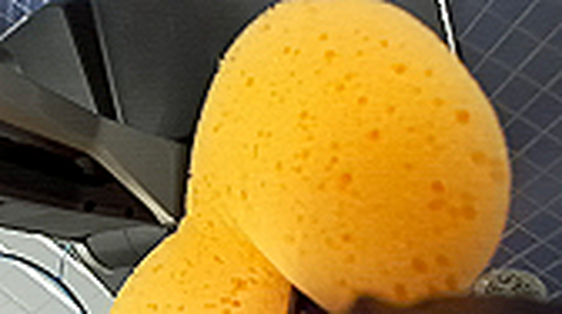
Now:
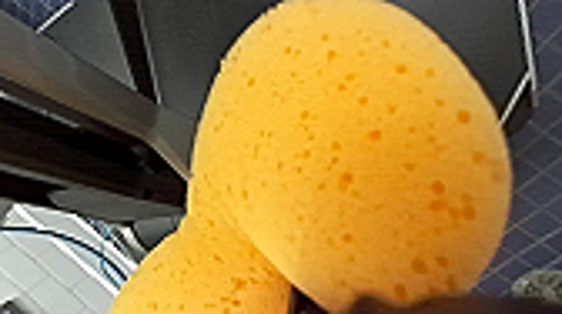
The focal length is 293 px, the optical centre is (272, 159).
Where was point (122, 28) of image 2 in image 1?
[80, 43]
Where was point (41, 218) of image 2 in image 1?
[5, 241]
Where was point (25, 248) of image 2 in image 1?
out of view
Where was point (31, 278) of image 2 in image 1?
out of view
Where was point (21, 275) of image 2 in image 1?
out of view
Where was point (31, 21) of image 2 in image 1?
out of view
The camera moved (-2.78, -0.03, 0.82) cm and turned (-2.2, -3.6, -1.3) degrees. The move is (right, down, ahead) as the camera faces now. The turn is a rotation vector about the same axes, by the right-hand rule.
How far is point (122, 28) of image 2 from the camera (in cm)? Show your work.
Same point in image 1: (80, 43)
Lens distortion: small
With the camera's turn undone = (80, 43) rotated by (2.2, 3.6, 1.3) degrees = (105, 30)
Shift in x = 105 - 122 = -17 px
Pixels from centre = 105 - 272 = -167 px
Depth = (focal length × move right - pixels from centre × move ahead) / shift = (293 × (-2.78) - (-167) × 0.82) / (-17) = (-814.54 - (-136.94)) / (-17) = -677.6 / (-17) = 39.9 cm
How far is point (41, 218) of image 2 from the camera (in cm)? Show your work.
Same point in image 1: (5, 241)
Lens distortion: small
With the camera's turn undone = (5, 241) rotated by (2.2, 3.6, 1.3) degrees = (38, 220)
Shift in x = 38 - 41 = -3 px, too small to triangulate
Depth by eye ≈ 99.8 cm
